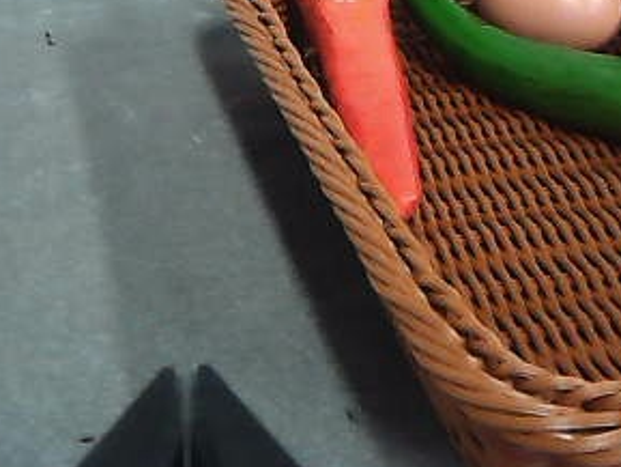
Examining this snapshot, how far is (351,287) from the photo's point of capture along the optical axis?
0.328m

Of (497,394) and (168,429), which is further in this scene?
(497,394)

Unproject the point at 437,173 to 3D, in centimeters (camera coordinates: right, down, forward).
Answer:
(4.6, -2.2, 36.1)

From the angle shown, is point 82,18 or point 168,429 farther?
point 82,18

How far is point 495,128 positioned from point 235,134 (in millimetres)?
102

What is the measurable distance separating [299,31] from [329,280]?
0.402 feet

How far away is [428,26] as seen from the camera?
16.10 inches

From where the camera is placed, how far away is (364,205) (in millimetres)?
255

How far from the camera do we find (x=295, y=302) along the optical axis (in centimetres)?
32.0

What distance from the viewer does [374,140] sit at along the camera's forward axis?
1.092ft

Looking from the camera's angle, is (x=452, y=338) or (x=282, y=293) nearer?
(x=452, y=338)

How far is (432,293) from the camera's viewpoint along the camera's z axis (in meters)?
0.228

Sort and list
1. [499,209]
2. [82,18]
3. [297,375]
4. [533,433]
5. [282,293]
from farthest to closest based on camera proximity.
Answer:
[82,18], [499,209], [282,293], [297,375], [533,433]

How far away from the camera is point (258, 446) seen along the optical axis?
100 mm

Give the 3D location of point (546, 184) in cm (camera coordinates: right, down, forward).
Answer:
(8.3, -1.8, 35.9)

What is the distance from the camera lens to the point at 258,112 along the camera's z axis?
41.4 cm

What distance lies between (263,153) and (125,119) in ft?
0.207

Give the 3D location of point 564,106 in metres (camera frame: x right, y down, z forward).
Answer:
(0.094, -0.048, 0.379)

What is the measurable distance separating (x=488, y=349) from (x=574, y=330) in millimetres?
95

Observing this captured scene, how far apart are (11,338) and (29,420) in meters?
0.034

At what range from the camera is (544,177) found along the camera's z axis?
0.362 metres

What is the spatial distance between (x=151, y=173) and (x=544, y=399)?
206mm

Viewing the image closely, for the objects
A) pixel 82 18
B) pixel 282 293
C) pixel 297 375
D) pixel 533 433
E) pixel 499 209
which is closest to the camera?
pixel 533 433
